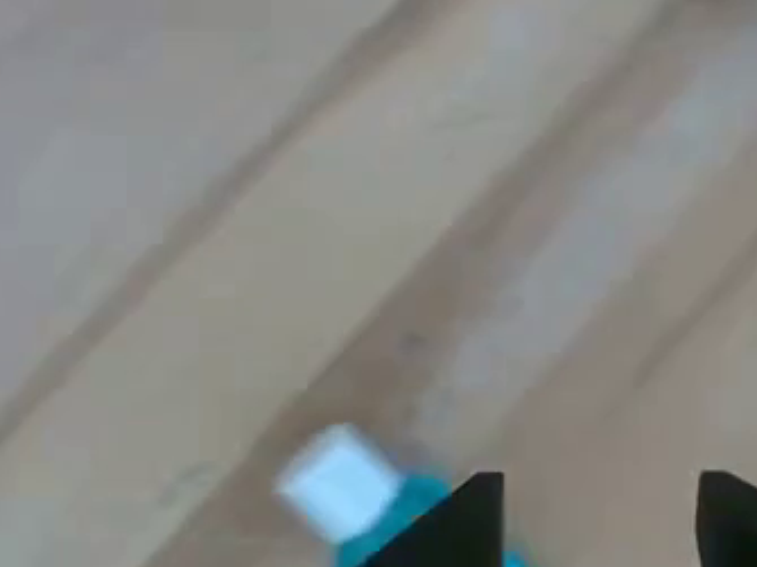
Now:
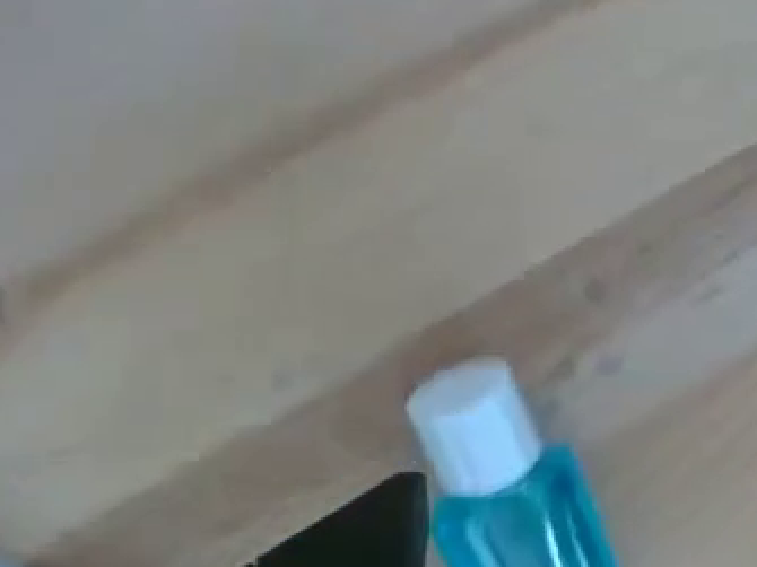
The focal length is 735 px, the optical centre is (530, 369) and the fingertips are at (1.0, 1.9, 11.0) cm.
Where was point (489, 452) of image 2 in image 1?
[358, 499]
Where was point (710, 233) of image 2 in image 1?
[491, 261]
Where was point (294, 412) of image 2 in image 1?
[195, 515]
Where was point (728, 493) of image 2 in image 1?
[601, 466]
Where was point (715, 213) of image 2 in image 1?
[487, 243]
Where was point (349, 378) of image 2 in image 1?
[231, 474]
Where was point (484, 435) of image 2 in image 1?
[352, 486]
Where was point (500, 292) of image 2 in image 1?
[331, 369]
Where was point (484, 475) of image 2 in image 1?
[360, 519]
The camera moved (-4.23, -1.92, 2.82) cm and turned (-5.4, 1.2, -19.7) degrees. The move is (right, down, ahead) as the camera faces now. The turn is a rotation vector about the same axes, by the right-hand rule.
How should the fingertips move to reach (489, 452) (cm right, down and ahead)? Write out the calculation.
Match in image 1: (358, 499)
Lens distortion: small
With the camera's turn undone = (358, 499) rotated by (5.4, -1.2, 19.7) degrees = (321, 363)
Parallax in x = 321 − 489 = -168 px
Pixels from centre = 321 − 530 = -209 px
Depth = (focal length × move right − pixels from centre × move ahead) ÷ parallax = (735 × (-4.23) − (-209) × 2.82) ÷ (-168) = (-3109.05 − (-589.38)) ÷ (-168) = -2519.67 ÷ (-168) = 15.0 cm
Right of the camera = (x − centre x) × depth ÷ focal length = (489 − 530) × 15.0 ÷ 735 = -0.8 cm
Down from the camera = (y − centre y) × depth ÷ focal length = (452 − 369) × 15.0 ÷ 735 = 1.7 cm
From the fingertips = (right, down, depth) − fingertips = (-0.8, 1.7, 15.0) − (1.0, 1.9, 11.0) = (-1.8, -0.2, 4.0) cm
Between the fingers? no
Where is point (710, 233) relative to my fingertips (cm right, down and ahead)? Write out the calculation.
Match in image 1: (491, 261)
Lens distortion: small
With the camera's turn undone = (491, 261) rotated by (5.4, -1.2, 19.7) degrees = (526, 181)
Parallax in x = 526 − 710 = -184 px
Pixels from centre = 526 − 530 = -4 px
Depth = (focal length × move right − pixels from centre × move ahead) ÷ parallax = (735 × (-4.23) − (-4) × 2.82) ÷ (-184) = (-3109.05 − (-11.28)) ÷ (-184) = -3097.77 ÷ (-184) = 16.8 cm
Right of the camera = (x − centre x) × depth ÷ focal length = (710 − 530) × 16.8 ÷ 735 = 4.1 cm
Down from the camera = (y − centre y) × depth ÷ focal length = (233 − 369) × 16.8 ÷ 735 = -3.1 cm
From the fingertips = (right, down, depth) − fingertips = (4.1, -3.1, 16.8) − (1.0, 1.9, 11.0) = (3.1, -5.0, 5.8) cm
Between the fingers? no
